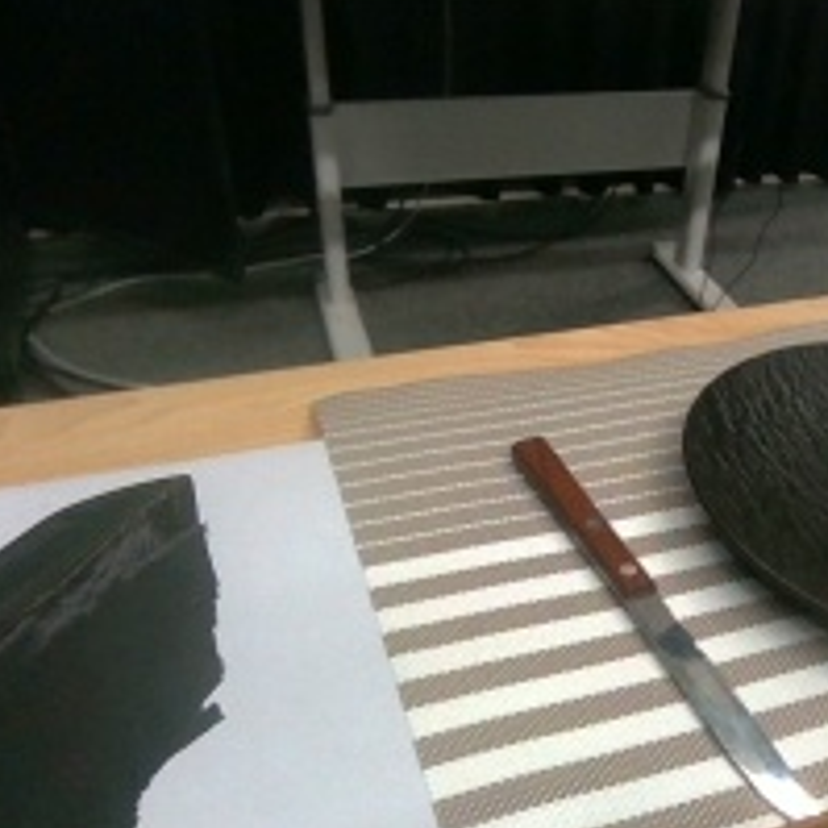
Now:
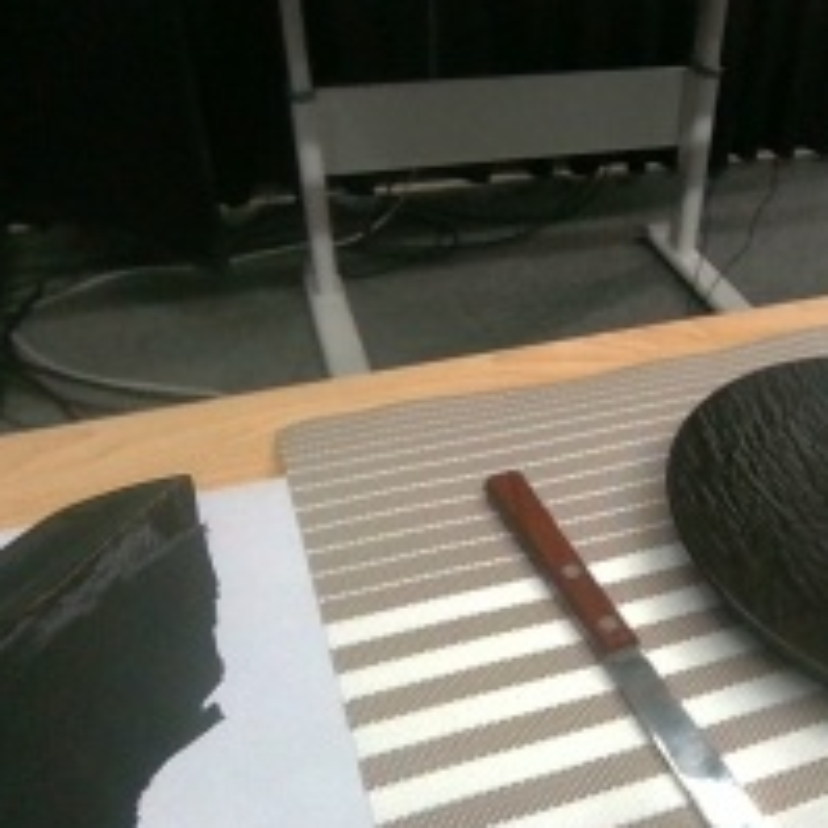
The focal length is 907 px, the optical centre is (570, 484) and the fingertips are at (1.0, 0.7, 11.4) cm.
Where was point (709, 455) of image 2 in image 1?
[722, 426]
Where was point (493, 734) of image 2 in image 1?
[521, 665]
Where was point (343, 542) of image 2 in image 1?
[378, 497]
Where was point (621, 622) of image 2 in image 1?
[641, 570]
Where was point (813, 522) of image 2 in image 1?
[819, 488]
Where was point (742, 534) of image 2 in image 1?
[754, 496]
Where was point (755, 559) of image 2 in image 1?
[765, 518]
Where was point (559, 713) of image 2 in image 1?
[582, 649]
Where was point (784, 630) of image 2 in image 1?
[795, 579]
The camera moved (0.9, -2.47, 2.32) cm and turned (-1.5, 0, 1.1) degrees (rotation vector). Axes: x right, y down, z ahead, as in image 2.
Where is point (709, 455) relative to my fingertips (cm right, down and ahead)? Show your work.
In image 1: (722, 426)
Lens distortion: small
Without the rotation = (722, 426) rotated by (1.5, 0, -1.1) degrees = (721, 399)
Disparity in y = 399 - 455 = -56 px
Pixels from centre = 399 - 484 = -85 px
Depth = (focal length × move down - pixels from centre × move ahead) / disparity = (907 × (-2.47) - (-85) × 2.32) / (-56) = (-2240.29 - (-197.2)) / (-56) = -2043.09 / (-56) = 36.5 cm
Right of the camera = (x - centre x) × depth / focal length = (709 - 570) × 36.5 / 907 = 5.6 cm
Down from the camera = (y - centre y) × depth / focal length = (455 - 484) × 36.5 / 907 = -1.2 cm
From the fingertips = (right, down, depth) - fingertips = (5.6, -1.2, 36.5) - (1.0, 0.7, 11.4) = (4.6, -1.9, 25.1) cm
If I closed now, would that point be between the fingertips? no
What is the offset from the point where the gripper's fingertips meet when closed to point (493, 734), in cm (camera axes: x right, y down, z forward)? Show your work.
In image 1: (521, 665)
Lens distortion: small
Without the rotation = (521, 665) rotated by (1.5, 0, -1.1) degrees = (524, 641)
Disparity in y = 641 - 734 = -93 px
Pixels from centre = 641 - 484 = 157 px
Depth = (focal length × move down - pixels from centre × move ahead) / disparity = (907 × (-2.47) - 157 × 2.32) / (-93) = (-2240.29 - 364.24) / (-93) = -2604.53 / (-93) = 28.0 cm
Right of the camera = (x - centre x) × depth / focal length = (493 - 570) × 28.0 / 907 = -2.4 cm
Down from the camera = (y - centre y) × depth / focal length = (734 - 484) × 28.0 / 907 = 7.7 cm
From the fingertips = (right, down, depth) - fingertips = (-2.4, 7.7, 28.0) - (1.0, 0.7, 11.4) = (-3.4, 7.0, 16.6) cm
If I closed now, would that point be between the fingertips? no
